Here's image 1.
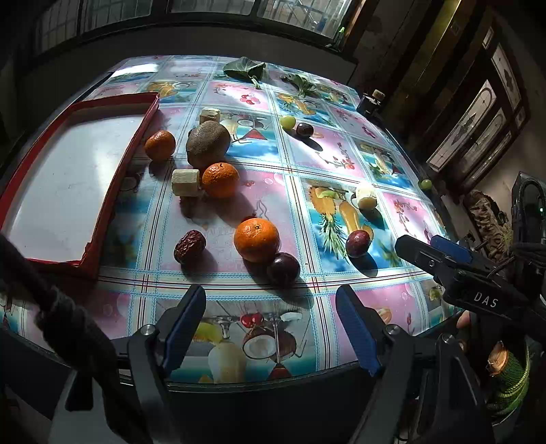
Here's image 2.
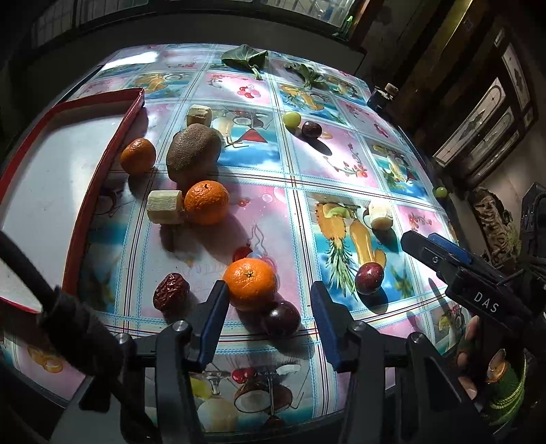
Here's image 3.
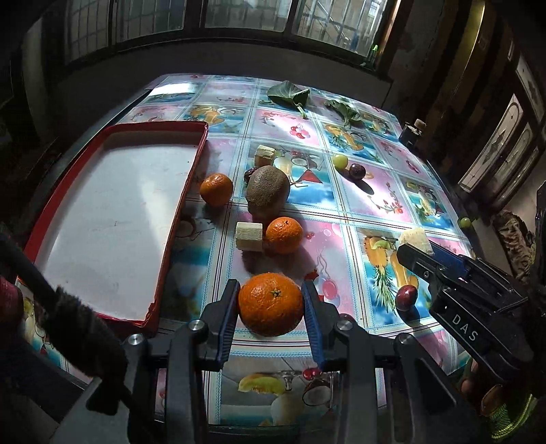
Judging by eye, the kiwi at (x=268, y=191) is 20.6 centimetres from the camera.
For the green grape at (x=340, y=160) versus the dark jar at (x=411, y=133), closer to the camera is the green grape.
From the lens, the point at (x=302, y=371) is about 14.2 centimetres away.
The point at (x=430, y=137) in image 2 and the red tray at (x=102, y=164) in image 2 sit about 203.6 centimetres from each other.
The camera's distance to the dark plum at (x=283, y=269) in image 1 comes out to 15.5 centimetres.
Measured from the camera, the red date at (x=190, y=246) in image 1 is 14.9 centimetres away.
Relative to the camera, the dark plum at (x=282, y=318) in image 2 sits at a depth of 12.4 centimetres.
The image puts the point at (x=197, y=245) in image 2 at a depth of 15.5 centimetres.
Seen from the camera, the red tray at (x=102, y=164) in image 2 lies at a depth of 13.4 centimetres.
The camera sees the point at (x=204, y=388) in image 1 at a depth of 10.9 centimetres.
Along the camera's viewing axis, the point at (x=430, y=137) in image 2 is 128.0 centimetres out.
